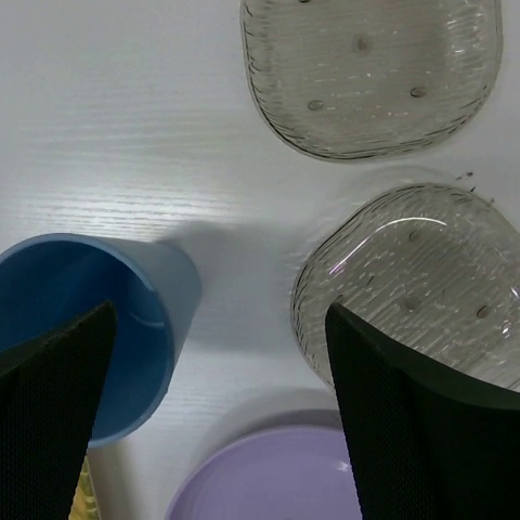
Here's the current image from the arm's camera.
Q1. Tell me whether the round lilac plate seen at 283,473 is left or right of the end effector.
A1. right

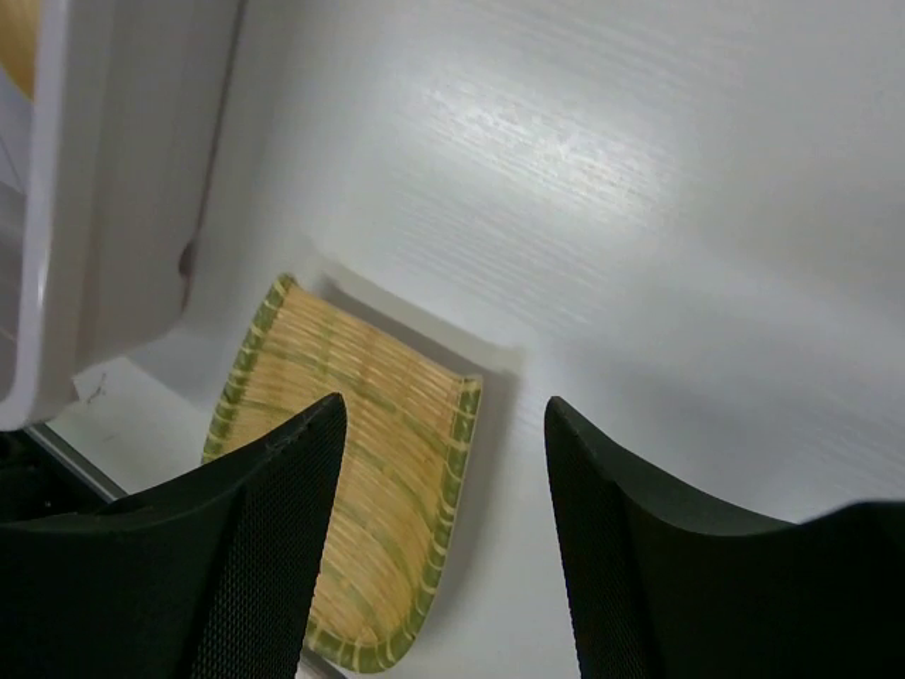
Q2. Tell me whether the yellow woven tray seen at 306,350 is left or right of the end effector.
A2. left

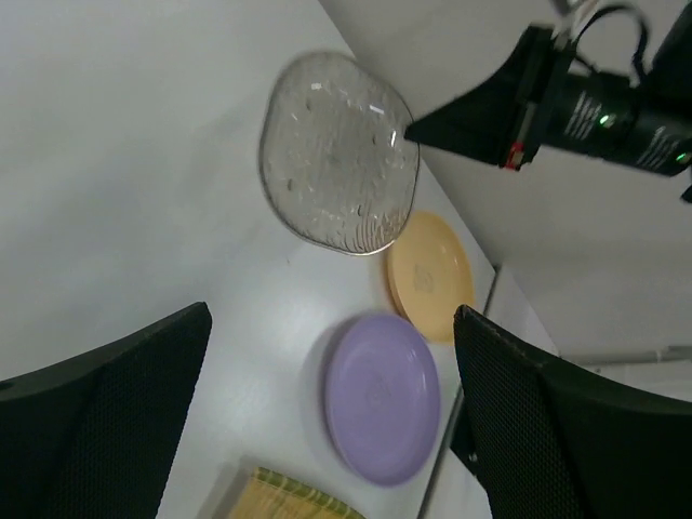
Q3. Tell me whether the lilac plate seen at 383,384 is left or right of the end effector.
A3. right

